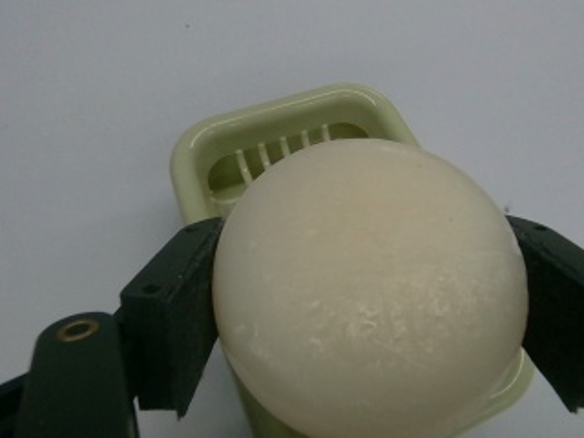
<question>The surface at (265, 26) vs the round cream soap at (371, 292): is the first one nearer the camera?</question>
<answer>nope</answer>
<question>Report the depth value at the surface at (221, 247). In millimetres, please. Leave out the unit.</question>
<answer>82</answer>
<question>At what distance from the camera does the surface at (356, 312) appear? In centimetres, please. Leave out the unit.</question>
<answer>6.7</answer>
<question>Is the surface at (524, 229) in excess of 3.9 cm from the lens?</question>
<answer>yep</answer>
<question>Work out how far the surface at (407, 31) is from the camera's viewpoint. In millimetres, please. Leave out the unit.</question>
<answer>210</answer>
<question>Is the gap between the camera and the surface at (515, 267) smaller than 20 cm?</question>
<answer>yep</answer>
